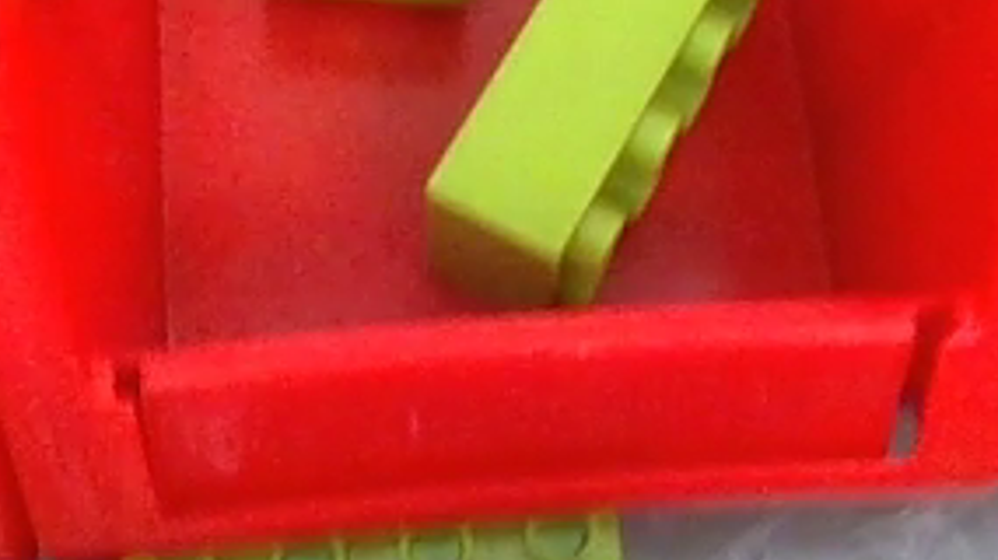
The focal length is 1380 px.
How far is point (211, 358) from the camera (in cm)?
15.3
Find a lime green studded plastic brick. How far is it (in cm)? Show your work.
Pixel: (597, 89)
Opposite edges: (526, 26), (690, 121)
Span in the image = √((690 - 526)² + (121 - 26)²) = 190 px
Actual span ≈ 2.6 cm
Depth = focal length × actual span / span in the image = 1380 × 2.6 / 190 = 18.9 cm
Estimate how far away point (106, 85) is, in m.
0.169
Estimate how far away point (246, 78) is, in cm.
20.7
